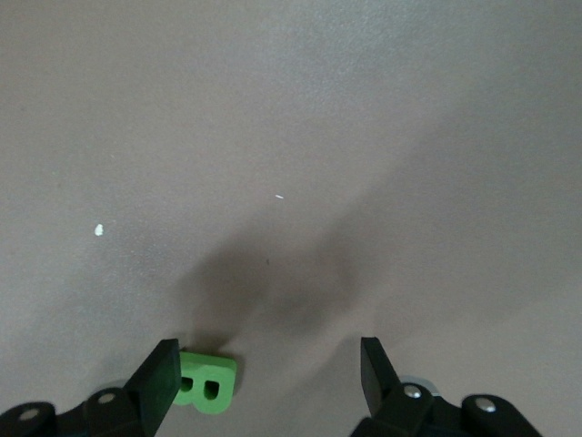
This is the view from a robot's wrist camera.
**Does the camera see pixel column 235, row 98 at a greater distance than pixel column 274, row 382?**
no

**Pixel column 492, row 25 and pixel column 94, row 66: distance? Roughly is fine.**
roughly 6 inches

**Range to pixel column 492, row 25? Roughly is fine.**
roughly 6 inches

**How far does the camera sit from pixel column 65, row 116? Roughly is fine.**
roughly 6 inches

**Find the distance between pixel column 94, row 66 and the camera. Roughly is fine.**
roughly 6 inches

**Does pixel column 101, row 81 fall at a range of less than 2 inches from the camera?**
no

